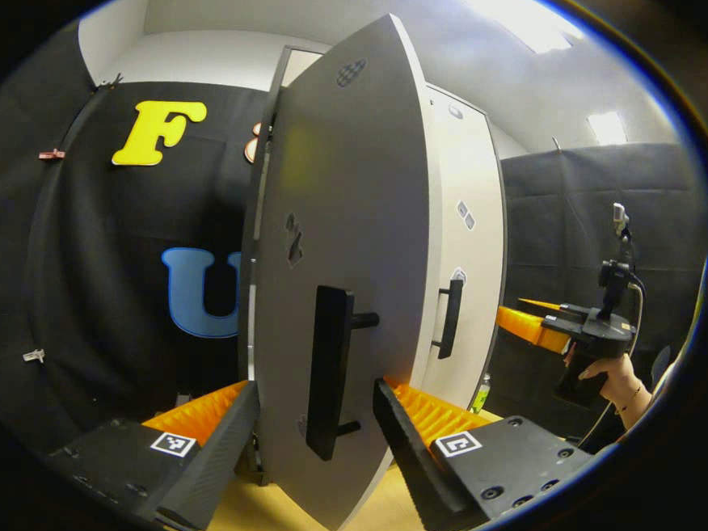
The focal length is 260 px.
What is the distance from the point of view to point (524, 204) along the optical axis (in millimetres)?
1126

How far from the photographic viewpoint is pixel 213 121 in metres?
0.66

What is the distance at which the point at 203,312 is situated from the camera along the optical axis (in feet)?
2.27

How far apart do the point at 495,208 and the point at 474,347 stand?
0.35 meters

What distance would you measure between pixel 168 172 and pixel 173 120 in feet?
0.76

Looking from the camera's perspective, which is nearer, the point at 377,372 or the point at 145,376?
the point at 377,372

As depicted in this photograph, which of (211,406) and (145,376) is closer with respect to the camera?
(211,406)

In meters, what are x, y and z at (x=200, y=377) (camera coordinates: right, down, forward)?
(-0.498, 0.433, 0.680)

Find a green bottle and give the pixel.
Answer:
(482, 391)

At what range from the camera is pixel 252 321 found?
0.35m

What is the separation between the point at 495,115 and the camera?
182.3cm

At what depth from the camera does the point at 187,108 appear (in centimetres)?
59.7

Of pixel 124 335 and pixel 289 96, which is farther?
pixel 124 335

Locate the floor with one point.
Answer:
[254, 524]

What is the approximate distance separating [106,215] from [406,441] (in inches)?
35.29

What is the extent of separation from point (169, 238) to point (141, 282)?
18.0 cm

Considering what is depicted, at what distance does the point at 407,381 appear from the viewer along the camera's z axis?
13.6cm

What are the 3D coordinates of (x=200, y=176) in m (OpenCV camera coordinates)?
(-0.471, -0.322, 0.663)

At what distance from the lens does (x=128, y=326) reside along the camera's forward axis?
546 millimetres
